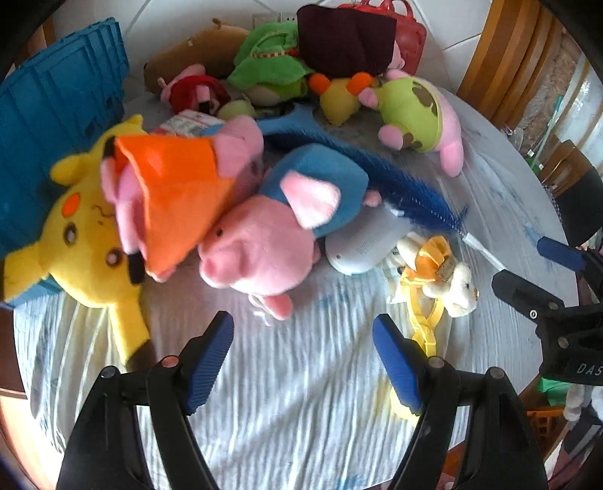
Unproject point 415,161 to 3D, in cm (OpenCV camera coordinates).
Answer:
(19.8, -16.0, 34.2)

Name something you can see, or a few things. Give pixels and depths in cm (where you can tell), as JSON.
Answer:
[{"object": "blue crate", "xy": [49, 113]}, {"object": "green plush", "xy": [271, 64], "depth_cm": 28.9}, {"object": "orange dress", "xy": [177, 204], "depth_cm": 14.4}, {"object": "yellow plush", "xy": [87, 241]}, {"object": "round table", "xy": [286, 396], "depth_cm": 19.2}, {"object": "lime shell", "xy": [418, 113], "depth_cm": 27.3}]

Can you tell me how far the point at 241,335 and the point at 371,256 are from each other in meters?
0.15

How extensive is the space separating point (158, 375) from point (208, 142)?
7.20 inches

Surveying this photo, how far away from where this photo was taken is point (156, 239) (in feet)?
0.47

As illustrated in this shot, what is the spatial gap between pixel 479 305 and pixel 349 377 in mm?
202

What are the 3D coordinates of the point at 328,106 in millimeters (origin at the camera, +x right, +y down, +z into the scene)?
(47, -255, 340)

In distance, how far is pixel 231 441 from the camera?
0.543 ft

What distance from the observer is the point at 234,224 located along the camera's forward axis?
191 millimetres

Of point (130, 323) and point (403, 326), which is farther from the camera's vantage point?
point (403, 326)

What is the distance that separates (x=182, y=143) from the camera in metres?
0.15

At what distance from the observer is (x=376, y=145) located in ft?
1.15

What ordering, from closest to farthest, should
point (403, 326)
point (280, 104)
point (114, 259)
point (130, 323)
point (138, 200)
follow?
point (138, 200), point (114, 259), point (130, 323), point (403, 326), point (280, 104)

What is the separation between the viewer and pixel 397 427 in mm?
178

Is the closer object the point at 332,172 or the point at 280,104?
the point at 332,172

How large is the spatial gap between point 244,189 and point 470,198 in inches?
14.53

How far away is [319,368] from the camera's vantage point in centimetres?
20.6

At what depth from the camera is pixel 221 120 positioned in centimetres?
29.2
